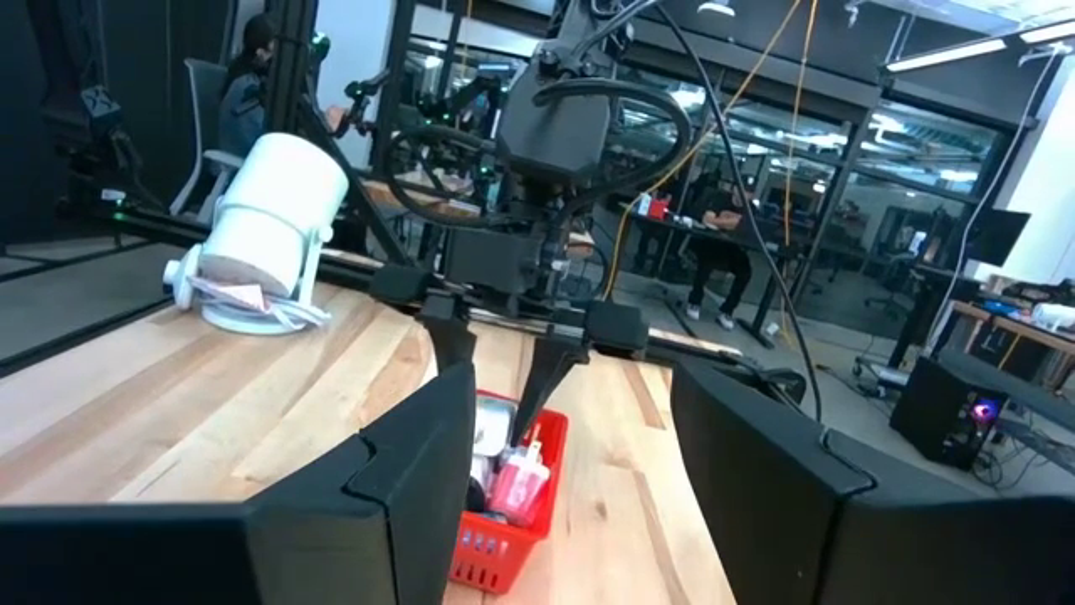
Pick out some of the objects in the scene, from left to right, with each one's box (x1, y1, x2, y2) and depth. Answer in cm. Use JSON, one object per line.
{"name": "white cylindrical container", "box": [200, 133, 348, 296], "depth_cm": 54.0}
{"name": "red plastic basket", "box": [450, 410, 568, 595], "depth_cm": 27.8}
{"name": "black monitor", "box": [766, 187, 813, 217], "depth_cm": 432.9}
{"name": "office chair", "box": [806, 222, 862, 296], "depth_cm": 440.2}
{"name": "office chair", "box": [863, 252, 917, 321], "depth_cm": 436.7}
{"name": "black computer tower", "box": [890, 358, 1008, 471], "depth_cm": 294.6}
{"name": "black monitor", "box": [966, 208, 1030, 266], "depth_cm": 345.3}

